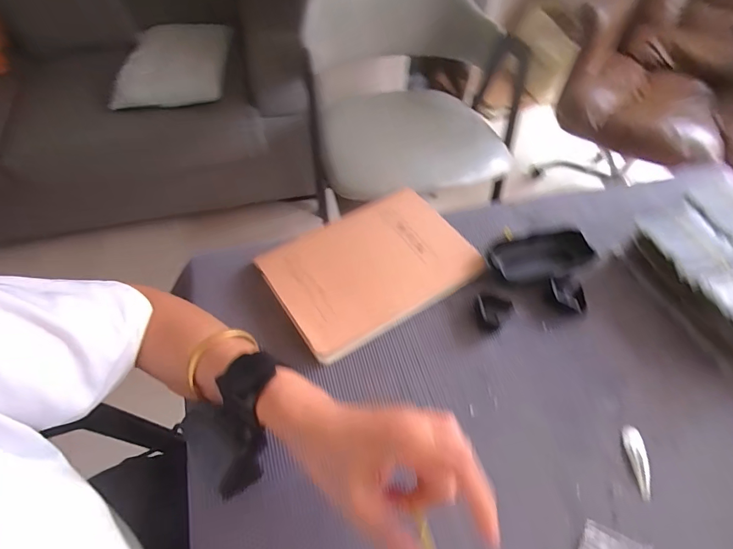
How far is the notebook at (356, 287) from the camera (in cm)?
42.5
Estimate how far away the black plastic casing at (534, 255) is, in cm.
42.9
